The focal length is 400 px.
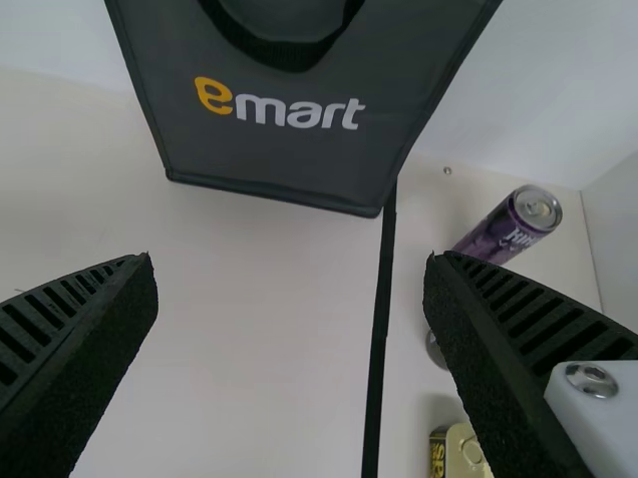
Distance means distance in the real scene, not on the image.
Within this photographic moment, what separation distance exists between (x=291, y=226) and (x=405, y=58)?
271 mm

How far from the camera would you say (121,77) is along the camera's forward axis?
22.03 inches

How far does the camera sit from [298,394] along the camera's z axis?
432mm

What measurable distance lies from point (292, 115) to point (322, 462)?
0.35 m

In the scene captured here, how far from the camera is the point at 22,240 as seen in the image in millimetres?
461

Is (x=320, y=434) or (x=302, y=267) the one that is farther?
(x=302, y=267)

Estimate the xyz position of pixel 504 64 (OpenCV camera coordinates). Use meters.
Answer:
(0.219, -0.207, 0.462)

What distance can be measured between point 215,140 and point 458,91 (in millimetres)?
315

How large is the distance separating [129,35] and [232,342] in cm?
31.5

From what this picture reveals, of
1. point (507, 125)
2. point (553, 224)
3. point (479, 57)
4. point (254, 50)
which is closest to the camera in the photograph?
point (254, 50)

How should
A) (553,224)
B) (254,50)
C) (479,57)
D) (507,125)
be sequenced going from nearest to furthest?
(254,50)
(553,224)
(479,57)
(507,125)

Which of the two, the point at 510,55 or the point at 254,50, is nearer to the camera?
the point at 254,50

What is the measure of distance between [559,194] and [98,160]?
2.249ft

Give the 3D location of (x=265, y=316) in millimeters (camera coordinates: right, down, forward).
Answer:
(-63, 91, 465)

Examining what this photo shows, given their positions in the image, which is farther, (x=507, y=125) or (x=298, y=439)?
(x=507, y=125)

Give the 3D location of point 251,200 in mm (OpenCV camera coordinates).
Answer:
(-91, -51, 530)

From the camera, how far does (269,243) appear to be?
19.96 inches

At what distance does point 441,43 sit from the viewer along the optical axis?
11.60 inches

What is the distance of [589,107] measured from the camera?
49.7 centimetres

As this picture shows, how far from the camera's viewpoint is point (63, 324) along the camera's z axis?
0.265 ft

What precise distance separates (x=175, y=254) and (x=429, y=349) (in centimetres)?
33.0

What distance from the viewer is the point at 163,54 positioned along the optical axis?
32.1 centimetres

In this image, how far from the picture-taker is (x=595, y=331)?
0.07 meters
